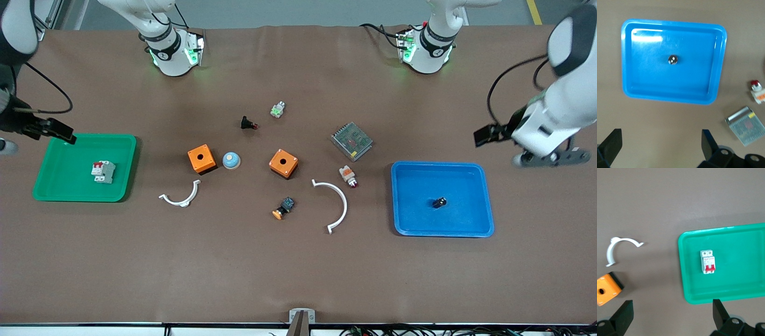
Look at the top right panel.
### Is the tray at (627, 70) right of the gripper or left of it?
left

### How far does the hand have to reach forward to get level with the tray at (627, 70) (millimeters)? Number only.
316

